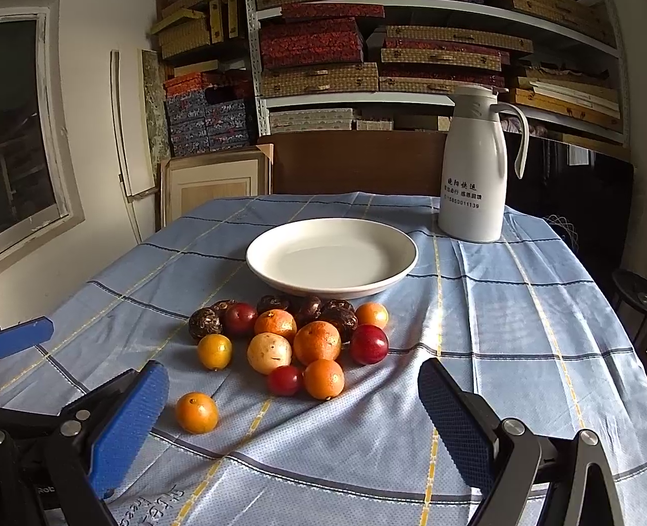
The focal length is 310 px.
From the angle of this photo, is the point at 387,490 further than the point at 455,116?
No

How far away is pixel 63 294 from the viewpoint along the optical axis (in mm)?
1002

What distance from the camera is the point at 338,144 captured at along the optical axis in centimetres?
135.0

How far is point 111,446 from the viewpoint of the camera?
59 millimetres

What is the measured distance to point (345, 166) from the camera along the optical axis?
1.378m

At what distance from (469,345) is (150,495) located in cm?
34.4

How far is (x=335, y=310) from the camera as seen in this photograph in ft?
1.078

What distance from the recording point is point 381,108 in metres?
1.335

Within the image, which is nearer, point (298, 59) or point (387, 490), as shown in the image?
point (387, 490)

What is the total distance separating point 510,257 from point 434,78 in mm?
1057

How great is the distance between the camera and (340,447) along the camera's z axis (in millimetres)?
216

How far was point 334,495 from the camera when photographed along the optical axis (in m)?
0.176

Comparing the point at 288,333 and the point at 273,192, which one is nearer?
the point at 288,333

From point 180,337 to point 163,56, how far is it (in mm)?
1738

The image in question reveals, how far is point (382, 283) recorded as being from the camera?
0.372 m

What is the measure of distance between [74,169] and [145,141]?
47.9 cm

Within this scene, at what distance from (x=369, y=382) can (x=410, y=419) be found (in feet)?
0.183

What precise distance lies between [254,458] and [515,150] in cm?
140.4

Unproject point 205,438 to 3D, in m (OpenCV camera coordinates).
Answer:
(-0.098, 0.150, 0.220)

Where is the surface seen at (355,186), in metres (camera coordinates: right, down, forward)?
(0.151, -0.352, 1.399)

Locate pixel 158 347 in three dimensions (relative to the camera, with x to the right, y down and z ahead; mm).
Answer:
(-197, 101, 326)

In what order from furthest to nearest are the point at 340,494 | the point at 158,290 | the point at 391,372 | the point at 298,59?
the point at 298,59 → the point at 158,290 → the point at 391,372 → the point at 340,494

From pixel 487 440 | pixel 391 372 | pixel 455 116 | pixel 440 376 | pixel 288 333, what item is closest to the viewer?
pixel 487 440
